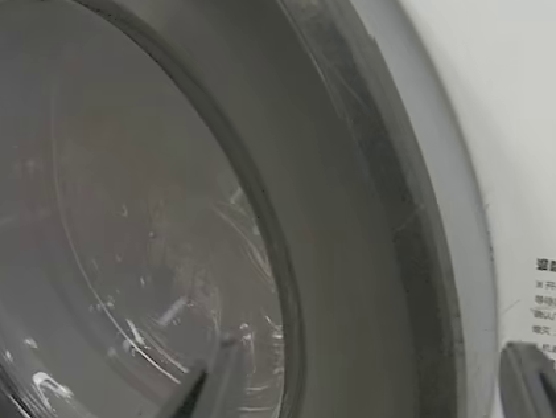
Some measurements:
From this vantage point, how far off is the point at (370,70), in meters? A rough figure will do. 0.22m
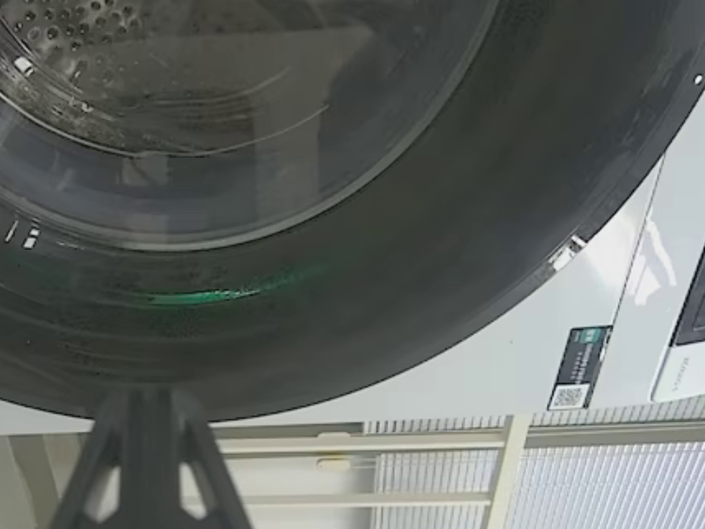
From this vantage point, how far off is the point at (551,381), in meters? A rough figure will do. 0.53m
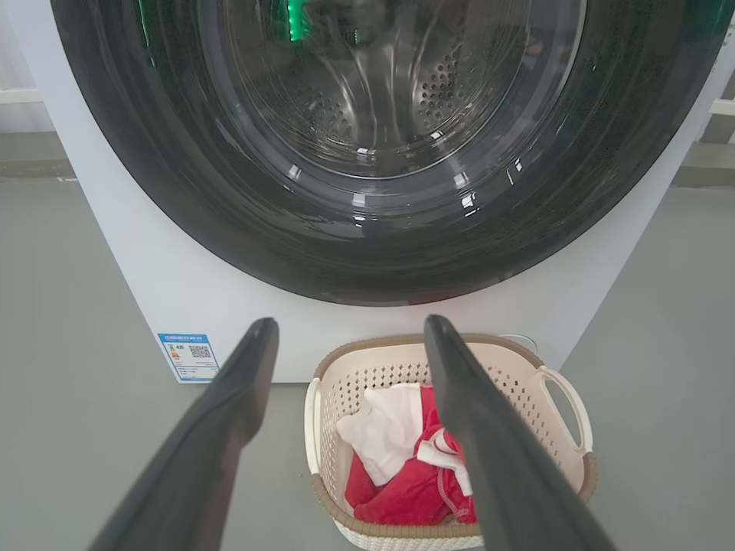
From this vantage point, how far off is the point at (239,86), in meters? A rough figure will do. 0.32m
